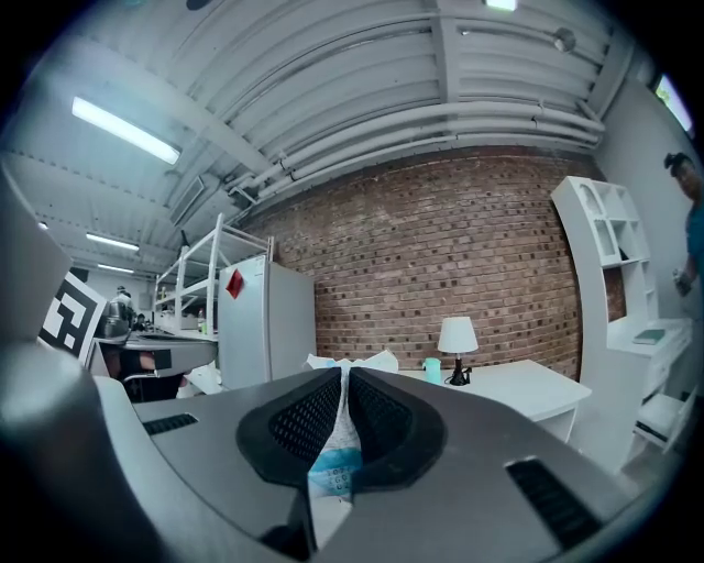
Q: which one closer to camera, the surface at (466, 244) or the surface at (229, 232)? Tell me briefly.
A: Closer: the surface at (466, 244)
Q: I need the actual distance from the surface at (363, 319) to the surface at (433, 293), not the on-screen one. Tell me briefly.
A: Around 0.5 m.
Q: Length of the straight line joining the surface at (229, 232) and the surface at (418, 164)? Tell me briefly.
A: Around 1.8 m.
